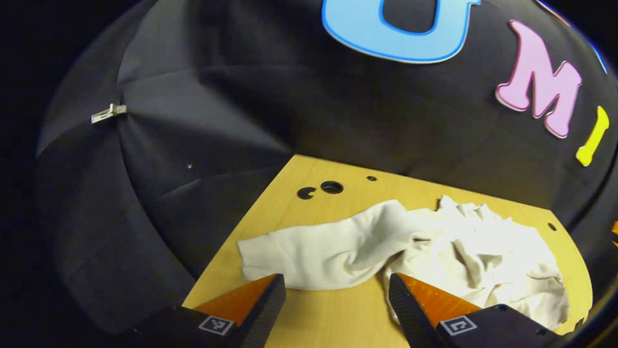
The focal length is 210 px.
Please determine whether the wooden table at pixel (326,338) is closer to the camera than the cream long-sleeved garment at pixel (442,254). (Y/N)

Y.

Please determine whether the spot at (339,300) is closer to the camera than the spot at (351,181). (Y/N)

Y.

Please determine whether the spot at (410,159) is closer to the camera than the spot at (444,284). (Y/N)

N.

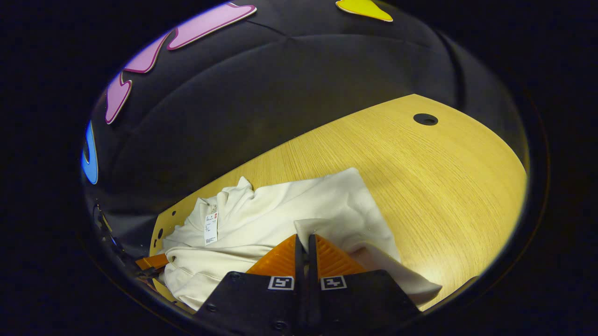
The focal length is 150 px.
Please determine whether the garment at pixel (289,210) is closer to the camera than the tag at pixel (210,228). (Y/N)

Y.

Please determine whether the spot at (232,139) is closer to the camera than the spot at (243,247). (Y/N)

N.

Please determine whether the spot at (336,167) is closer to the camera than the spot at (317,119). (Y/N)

Y.

